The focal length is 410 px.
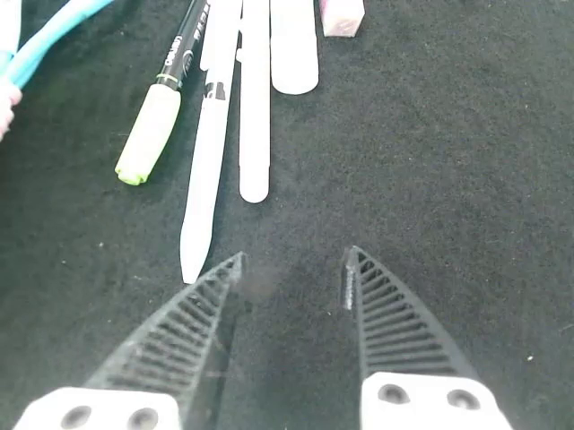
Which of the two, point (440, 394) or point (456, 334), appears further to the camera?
point (456, 334)

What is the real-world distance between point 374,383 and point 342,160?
114 millimetres

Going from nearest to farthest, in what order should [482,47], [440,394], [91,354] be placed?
[440,394] → [91,354] → [482,47]

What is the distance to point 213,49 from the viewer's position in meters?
0.170

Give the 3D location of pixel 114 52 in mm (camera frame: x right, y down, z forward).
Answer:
(-71, -66, 174)

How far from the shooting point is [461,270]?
0.173m

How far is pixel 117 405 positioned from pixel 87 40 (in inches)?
6.15

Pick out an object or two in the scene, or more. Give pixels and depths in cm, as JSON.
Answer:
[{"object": "long white pen", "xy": [208, 152], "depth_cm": 16.1}, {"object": "green highlighter", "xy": [148, 134], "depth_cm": 15.8}, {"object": "fat white marker", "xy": [295, 46], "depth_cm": 17.4}]

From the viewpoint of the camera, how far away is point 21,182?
0.154 m

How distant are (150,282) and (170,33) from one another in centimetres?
10.9

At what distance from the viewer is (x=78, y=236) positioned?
0.152 metres

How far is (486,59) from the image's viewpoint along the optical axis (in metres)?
0.206

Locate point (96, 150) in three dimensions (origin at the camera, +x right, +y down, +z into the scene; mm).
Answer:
(-74, -23, 162)

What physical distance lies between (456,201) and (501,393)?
0.262 ft

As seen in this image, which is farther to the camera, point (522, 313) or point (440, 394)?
point (522, 313)

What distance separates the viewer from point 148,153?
6.17 inches

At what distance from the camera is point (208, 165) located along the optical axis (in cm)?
16.0

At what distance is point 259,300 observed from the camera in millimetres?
157
